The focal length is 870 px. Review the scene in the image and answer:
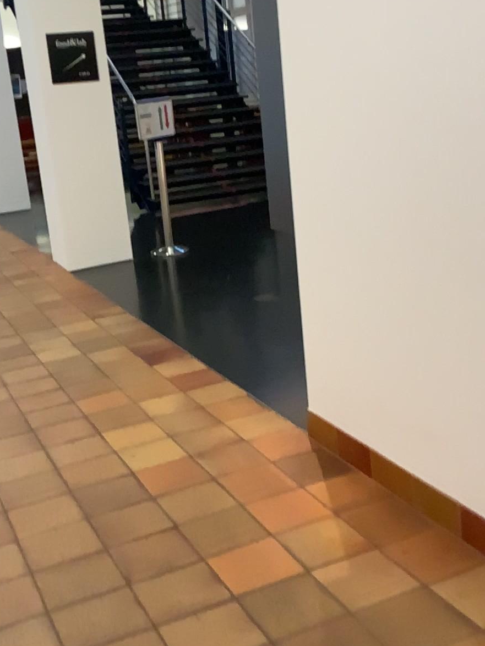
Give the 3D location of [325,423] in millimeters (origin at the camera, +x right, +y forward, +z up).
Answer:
(334, 3544, -405)

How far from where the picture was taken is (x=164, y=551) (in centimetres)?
292

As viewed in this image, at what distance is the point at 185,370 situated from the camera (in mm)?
4722

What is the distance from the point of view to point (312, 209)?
3272 millimetres

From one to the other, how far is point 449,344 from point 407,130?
0.67 meters

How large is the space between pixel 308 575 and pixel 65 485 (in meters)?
1.20

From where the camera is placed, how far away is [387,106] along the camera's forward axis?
2.70m

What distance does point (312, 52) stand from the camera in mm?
3045

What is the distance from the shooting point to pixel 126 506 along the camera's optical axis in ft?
10.7

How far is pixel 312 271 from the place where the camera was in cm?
335

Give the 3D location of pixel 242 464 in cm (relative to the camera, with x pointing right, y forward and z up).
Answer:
(0, 351, -57)

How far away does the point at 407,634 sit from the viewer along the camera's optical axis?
2.40 m

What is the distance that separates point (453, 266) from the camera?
2566 mm

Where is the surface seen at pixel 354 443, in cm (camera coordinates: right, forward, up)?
(43, 342, -47)
